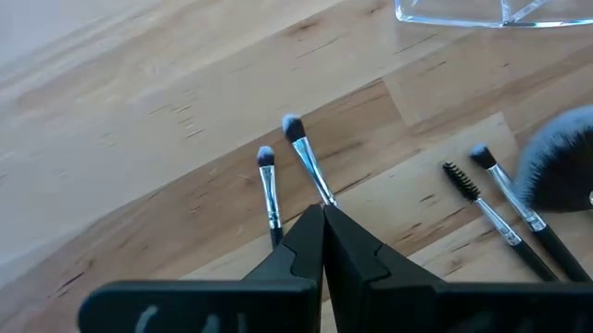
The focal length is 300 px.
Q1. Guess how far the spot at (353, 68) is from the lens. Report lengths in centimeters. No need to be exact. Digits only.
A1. 15

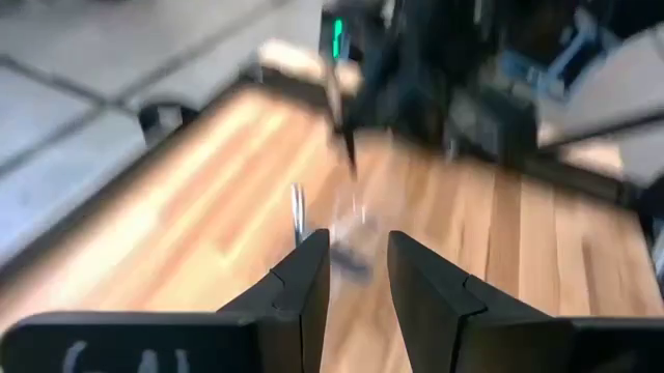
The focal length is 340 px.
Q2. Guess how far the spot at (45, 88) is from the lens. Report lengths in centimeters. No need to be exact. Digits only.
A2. 198

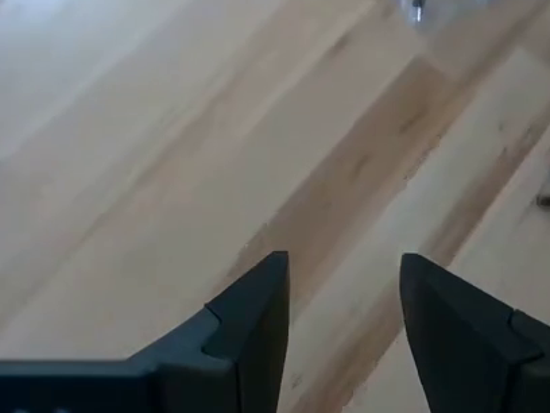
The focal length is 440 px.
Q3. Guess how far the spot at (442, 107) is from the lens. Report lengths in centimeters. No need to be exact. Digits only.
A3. 25

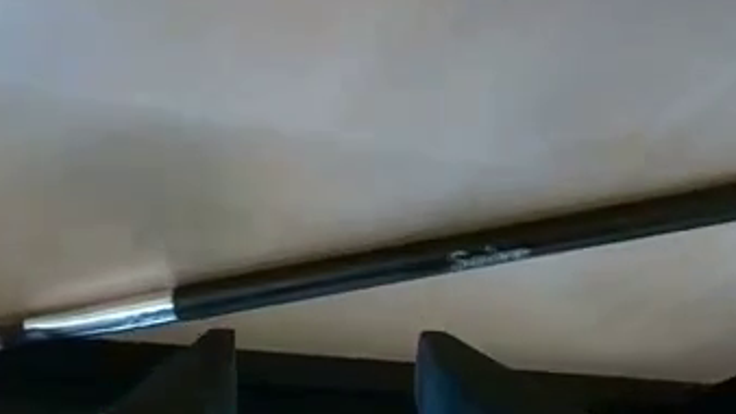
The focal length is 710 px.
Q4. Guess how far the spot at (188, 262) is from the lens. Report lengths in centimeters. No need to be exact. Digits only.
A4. 12

